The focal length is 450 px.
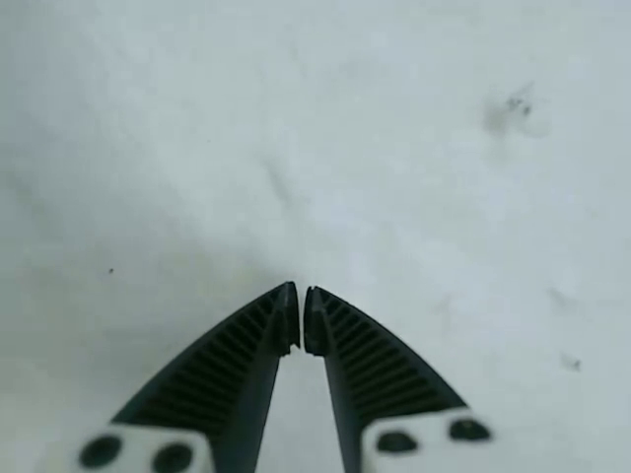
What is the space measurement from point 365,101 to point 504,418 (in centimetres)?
11.5

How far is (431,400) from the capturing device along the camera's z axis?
0.280ft

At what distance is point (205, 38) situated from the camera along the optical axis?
0.113 metres

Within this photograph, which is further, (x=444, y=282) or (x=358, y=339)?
(x=444, y=282)

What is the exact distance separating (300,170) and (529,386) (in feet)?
0.347

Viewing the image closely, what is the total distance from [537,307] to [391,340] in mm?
68

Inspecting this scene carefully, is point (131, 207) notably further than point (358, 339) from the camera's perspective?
Yes

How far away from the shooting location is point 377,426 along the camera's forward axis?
0.254 ft

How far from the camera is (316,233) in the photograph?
12.8cm

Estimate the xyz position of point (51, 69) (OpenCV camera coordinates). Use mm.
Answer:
(-64, -40, 112)

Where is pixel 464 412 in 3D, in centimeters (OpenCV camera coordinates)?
(2.8, 3.3, 8.1)

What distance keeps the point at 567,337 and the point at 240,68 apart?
13.1 centimetres

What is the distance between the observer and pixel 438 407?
0.084m

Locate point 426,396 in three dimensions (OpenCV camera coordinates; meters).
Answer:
(0.022, 0.032, 0.086)

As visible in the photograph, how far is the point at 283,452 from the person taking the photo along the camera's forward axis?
15.0 centimetres

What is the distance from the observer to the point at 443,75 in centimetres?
12.3

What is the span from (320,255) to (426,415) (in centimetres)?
5.9

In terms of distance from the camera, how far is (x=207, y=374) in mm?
93

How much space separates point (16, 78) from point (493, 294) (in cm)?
14.5

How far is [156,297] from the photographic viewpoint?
131 mm
